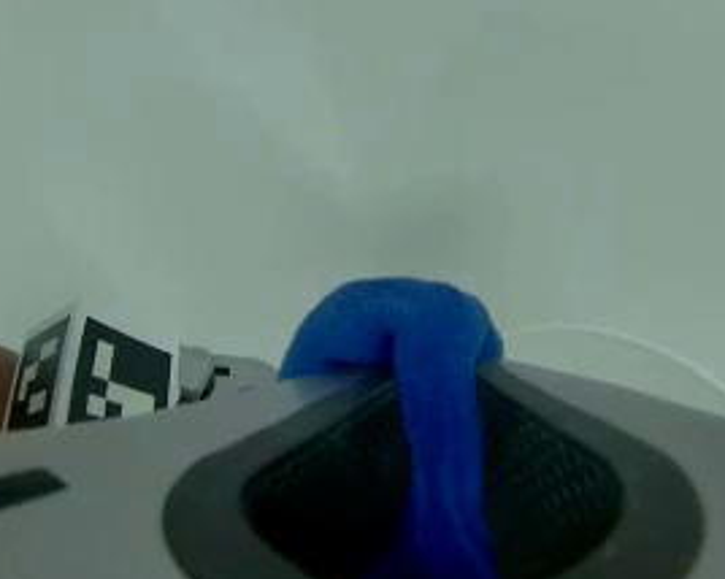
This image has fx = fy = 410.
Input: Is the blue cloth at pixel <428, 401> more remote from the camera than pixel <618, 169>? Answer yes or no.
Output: No.
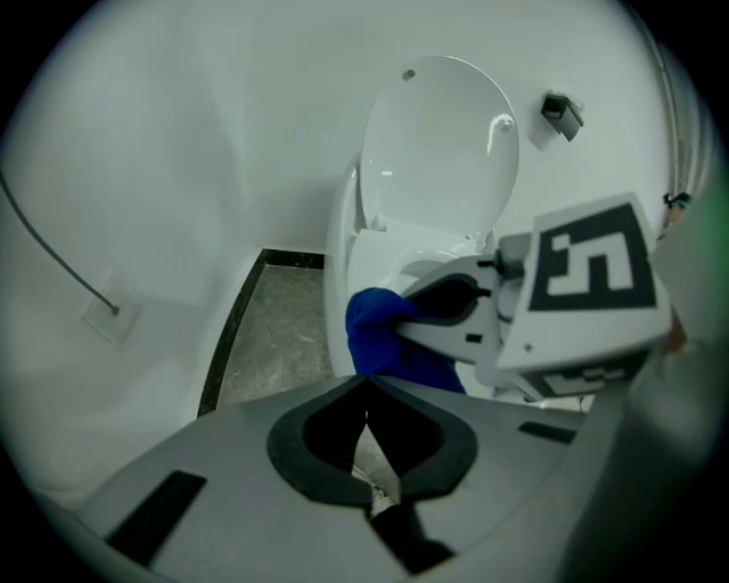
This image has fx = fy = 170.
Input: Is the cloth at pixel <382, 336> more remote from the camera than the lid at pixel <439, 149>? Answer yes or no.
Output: No.
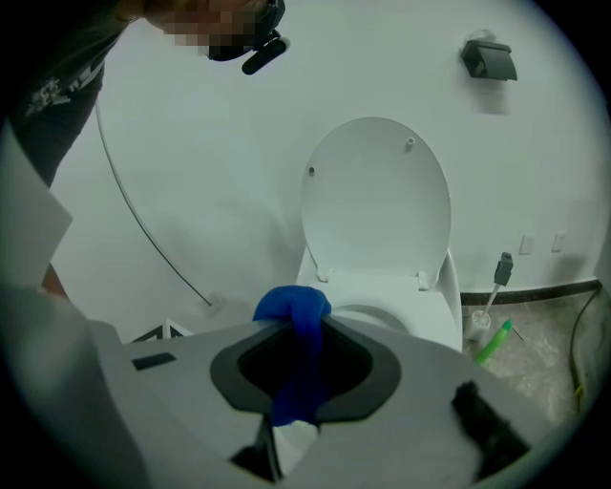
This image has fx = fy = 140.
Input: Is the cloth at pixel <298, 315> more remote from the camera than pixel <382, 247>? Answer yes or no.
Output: No.
